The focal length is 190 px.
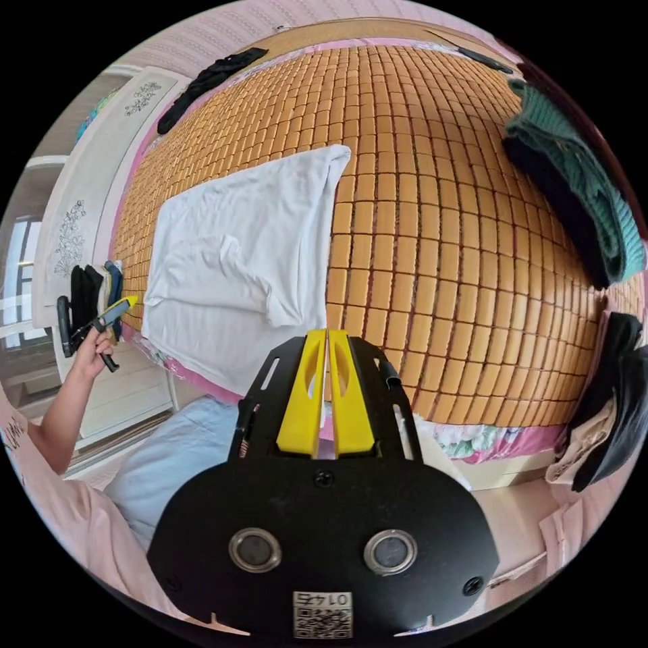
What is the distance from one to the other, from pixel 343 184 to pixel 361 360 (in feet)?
0.69

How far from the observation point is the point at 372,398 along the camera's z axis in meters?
0.07

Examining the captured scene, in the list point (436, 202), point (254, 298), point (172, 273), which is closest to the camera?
point (436, 202)

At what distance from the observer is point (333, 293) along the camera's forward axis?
206 millimetres

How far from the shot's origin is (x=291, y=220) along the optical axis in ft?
0.68

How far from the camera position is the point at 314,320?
213 millimetres

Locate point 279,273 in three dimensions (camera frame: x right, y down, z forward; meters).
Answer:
(-0.052, -0.071, 0.222)

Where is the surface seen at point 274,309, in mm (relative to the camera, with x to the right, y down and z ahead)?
(-60, -27, 232)

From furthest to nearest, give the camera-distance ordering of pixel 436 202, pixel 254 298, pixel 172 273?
pixel 172 273 > pixel 254 298 > pixel 436 202

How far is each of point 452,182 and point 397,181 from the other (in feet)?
0.22

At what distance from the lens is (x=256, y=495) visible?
0.126 ft

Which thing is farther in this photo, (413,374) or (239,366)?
(239,366)

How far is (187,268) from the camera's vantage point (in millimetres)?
284

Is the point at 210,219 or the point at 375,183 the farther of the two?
the point at 210,219

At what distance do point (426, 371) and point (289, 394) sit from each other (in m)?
0.17

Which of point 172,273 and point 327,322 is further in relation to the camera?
point 172,273

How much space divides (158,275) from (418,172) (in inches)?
20.08

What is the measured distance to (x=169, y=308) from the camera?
1.044ft

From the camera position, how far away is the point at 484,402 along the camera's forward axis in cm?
16.3

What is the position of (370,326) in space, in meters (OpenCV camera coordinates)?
(0.052, -0.005, 0.196)

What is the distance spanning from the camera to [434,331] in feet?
0.58

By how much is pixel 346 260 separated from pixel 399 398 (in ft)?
0.53

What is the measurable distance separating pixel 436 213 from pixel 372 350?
6.85 inches
